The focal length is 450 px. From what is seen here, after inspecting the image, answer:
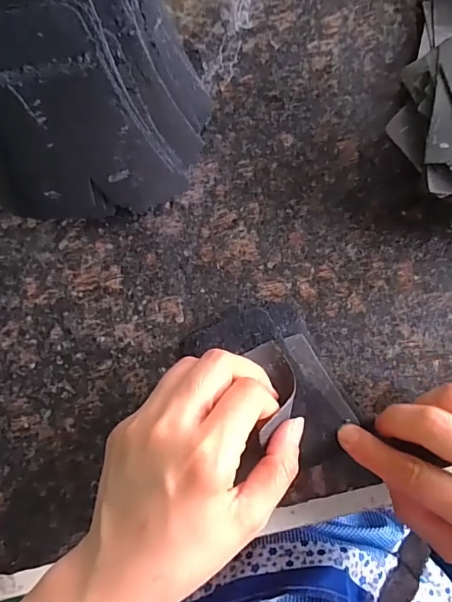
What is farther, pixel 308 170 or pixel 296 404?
pixel 308 170

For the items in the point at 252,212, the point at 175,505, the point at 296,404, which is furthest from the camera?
the point at 252,212

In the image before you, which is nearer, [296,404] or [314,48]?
[296,404]

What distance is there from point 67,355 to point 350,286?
0.185 meters

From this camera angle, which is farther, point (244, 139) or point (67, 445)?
point (244, 139)

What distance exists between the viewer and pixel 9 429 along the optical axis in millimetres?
281

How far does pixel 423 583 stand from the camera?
363 mm

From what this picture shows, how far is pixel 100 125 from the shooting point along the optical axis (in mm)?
246

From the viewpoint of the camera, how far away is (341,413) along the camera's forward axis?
27.1cm

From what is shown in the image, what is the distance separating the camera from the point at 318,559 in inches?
12.60

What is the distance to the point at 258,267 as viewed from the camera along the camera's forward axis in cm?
29.2

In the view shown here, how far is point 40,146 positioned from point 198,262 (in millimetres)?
108

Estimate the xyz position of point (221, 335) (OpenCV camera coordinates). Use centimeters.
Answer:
(-0.2, 2.1, 27.6)

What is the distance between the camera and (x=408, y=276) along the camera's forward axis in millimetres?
289

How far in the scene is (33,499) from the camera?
0.274 metres

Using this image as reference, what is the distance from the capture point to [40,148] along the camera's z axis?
254mm

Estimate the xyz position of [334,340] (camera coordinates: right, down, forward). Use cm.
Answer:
(7.1, 2.6, 28.4)

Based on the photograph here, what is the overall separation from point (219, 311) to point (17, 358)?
12.7 cm

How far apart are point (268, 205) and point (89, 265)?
12.1 centimetres

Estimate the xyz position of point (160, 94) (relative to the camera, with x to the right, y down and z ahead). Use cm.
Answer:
(-3.5, -11.6, 26.0)

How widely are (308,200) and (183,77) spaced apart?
4.15 inches

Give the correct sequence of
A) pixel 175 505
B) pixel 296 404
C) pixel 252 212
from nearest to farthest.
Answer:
pixel 175 505 → pixel 296 404 → pixel 252 212

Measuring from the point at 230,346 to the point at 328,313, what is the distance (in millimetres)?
68
